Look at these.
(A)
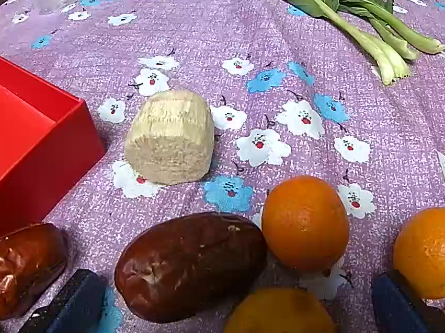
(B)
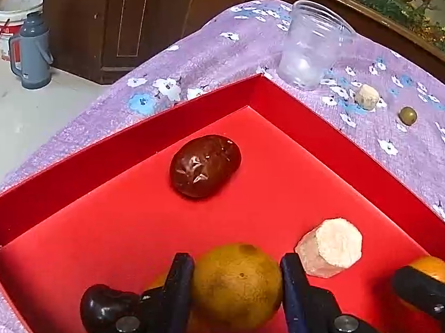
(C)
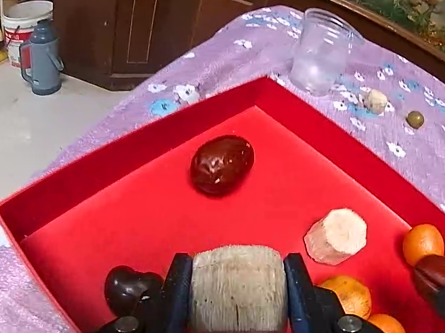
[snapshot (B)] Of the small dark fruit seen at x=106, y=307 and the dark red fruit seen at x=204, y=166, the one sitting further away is the dark red fruit.
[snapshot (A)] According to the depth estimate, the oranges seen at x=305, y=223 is 0.098 m from the camera.
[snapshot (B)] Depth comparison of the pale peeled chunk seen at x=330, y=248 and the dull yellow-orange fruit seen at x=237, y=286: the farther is the pale peeled chunk.
